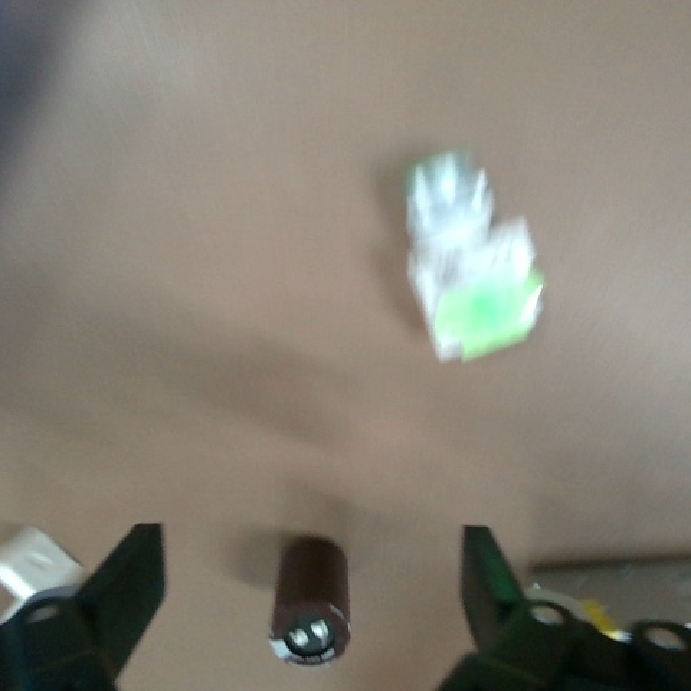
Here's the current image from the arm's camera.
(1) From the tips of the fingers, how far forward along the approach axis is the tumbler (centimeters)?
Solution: The camera can't see the tumbler from here.
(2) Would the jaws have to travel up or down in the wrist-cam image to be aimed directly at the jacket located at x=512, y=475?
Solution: No jacket in view, so I can't say.
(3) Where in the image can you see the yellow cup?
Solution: The camera can't see the yellow cup from here.
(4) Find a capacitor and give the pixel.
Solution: x=313, y=599
